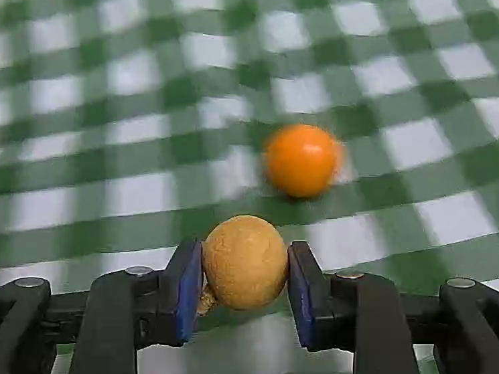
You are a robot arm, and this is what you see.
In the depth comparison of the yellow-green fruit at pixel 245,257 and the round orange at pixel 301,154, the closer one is the yellow-green fruit.
